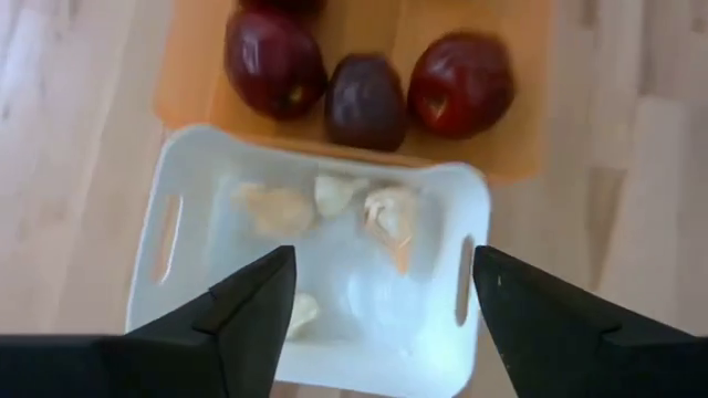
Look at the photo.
What's the left-right separation from the fingertips to the white bin seen at (200, 166)? Left: 11.1 centimetres.
What forward advance puts the fingertips level with the white bin seen at (200, 166)? 12.8 centimetres.
